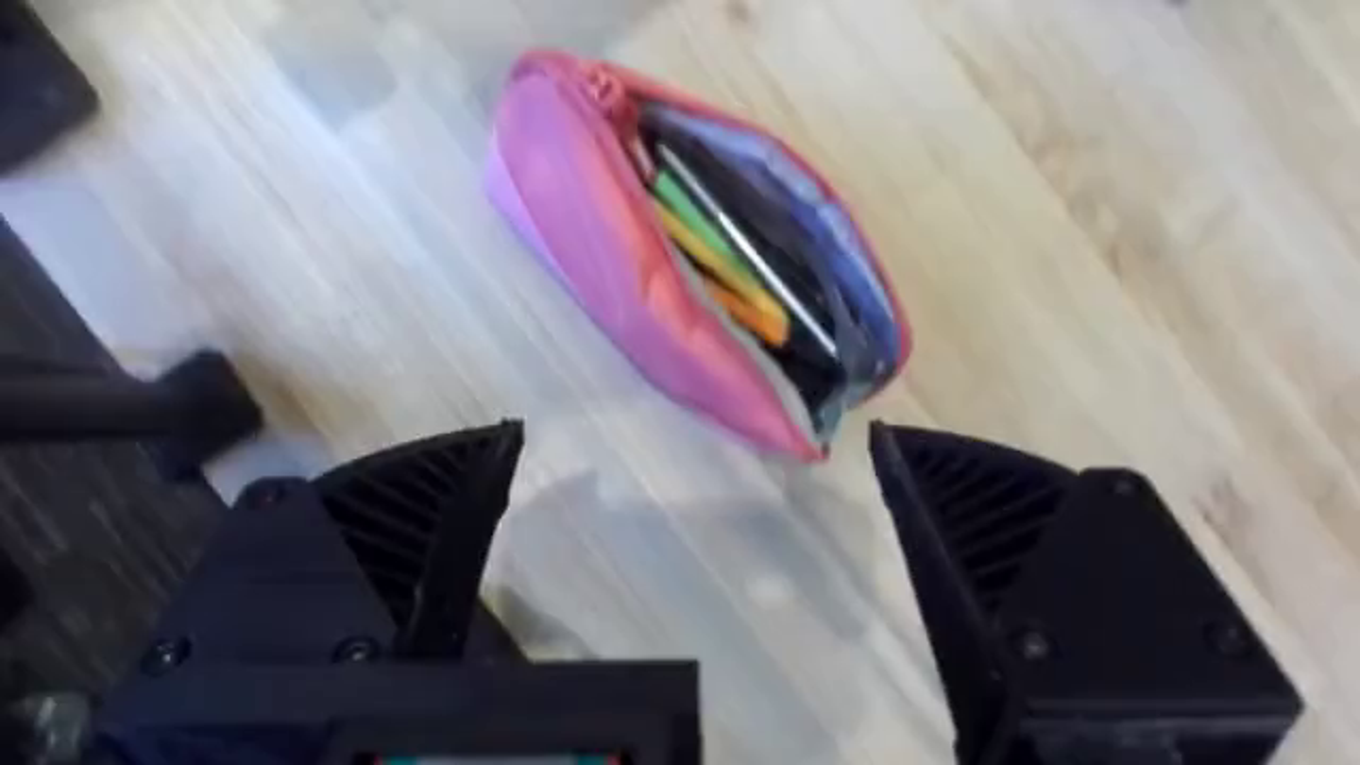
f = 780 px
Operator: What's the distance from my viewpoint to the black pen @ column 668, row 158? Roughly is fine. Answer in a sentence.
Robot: From the lens, the black pen @ column 668, row 158 is about 0.36m away.
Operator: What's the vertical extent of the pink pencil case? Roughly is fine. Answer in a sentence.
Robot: As it sits, the pink pencil case is 0.10m tall.
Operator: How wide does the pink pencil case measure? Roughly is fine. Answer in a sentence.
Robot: To fit around the pink pencil case, the fingers should spread 0.12m.
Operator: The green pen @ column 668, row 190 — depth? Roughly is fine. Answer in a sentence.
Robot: Along the camera's viewing axis, the green pen @ column 668, row 190 is 0.37m out.
